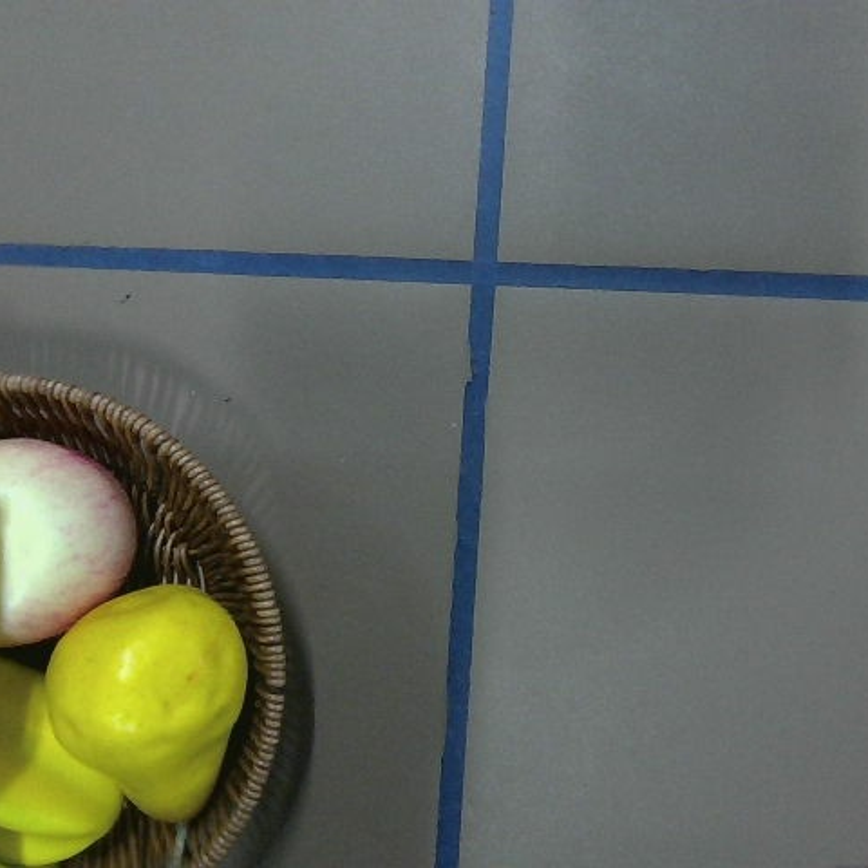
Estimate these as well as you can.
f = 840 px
**Set the gripper width for the round yellow fruit at (145, 695): how wide is it? Report lengths in cm. Just the number.**
7.1

